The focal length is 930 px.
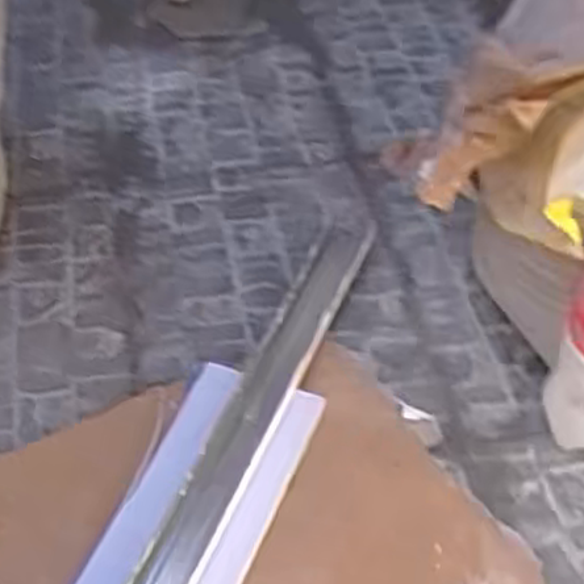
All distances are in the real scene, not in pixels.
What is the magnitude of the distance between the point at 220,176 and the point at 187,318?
0.27m

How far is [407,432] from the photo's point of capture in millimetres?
906

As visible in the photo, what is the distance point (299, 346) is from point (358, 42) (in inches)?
26.21

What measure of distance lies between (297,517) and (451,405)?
0.677ft

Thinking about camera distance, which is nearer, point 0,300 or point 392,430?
point 392,430

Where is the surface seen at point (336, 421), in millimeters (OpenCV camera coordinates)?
(43, 128, 906)

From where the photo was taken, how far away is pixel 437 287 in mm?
1073

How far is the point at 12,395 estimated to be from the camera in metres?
0.95

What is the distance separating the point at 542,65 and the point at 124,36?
0.90 meters

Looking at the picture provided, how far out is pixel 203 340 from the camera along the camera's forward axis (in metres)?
1.01

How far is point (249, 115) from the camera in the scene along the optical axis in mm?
1359

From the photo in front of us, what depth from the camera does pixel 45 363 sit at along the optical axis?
0.98 metres

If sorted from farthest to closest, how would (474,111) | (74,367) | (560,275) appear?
(74,367), (560,275), (474,111)

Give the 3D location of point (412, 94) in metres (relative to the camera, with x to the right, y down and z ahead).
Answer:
(0.165, -0.271, 1.345)

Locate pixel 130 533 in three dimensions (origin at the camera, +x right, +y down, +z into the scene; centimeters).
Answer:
(-14.3, 21.3, 79.6)

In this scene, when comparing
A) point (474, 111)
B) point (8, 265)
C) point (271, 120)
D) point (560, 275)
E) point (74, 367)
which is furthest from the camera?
point (271, 120)

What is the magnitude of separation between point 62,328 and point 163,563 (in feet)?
1.15

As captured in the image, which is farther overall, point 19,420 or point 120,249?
point 120,249

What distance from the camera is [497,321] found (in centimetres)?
102.3

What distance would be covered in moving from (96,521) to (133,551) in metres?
0.05

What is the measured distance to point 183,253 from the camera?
1.11 metres

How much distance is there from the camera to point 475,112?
0.76m

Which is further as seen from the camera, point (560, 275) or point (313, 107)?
point (313, 107)
